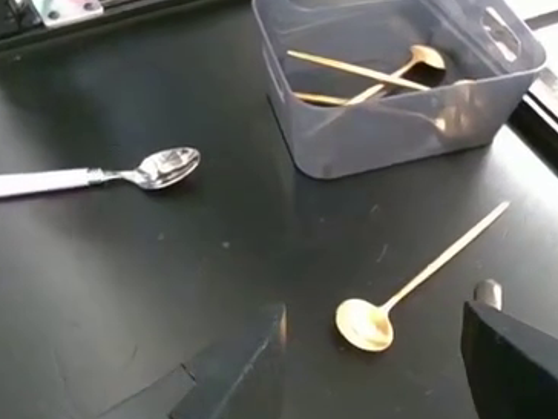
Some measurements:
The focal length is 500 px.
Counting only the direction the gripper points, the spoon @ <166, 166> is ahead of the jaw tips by 26.2 centimetres.
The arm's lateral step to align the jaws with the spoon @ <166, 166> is 13.6 centimetres left.
